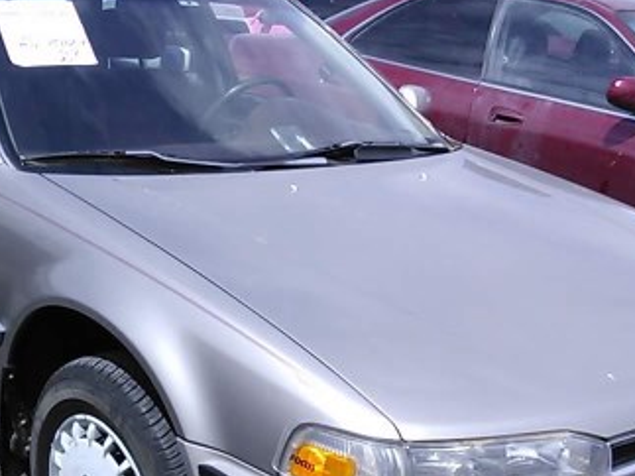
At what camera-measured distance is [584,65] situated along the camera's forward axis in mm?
5146

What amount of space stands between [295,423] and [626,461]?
2.32ft

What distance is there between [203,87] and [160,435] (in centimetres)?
133

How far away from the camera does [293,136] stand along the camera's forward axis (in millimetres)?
3143

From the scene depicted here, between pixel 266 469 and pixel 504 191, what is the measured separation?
1.48 meters

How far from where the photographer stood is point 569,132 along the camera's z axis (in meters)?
5.02

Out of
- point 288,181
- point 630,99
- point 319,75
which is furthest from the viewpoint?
point 630,99

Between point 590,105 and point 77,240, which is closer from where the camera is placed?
point 77,240

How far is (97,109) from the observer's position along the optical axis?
2838 millimetres

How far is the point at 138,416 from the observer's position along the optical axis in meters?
2.19

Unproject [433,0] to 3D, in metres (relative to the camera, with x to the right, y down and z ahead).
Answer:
(0.64, -1.32, 5.88)

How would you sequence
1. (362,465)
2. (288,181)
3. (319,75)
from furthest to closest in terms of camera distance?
(319,75) → (288,181) → (362,465)

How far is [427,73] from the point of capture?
223 inches

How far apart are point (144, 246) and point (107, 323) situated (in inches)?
7.7

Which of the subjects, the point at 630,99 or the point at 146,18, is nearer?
the point at 146,18

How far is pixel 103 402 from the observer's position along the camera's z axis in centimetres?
226

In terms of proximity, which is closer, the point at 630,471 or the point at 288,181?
the point at 630,471

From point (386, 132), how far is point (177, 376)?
5.00 ft

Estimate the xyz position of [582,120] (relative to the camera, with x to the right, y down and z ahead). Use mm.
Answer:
(1248, -549, 5006)

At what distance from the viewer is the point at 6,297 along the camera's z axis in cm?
255

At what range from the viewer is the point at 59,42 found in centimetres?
293

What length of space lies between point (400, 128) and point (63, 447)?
1604 millimetres

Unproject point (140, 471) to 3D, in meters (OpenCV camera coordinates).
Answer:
(-0.39, 0.51, 2.20)
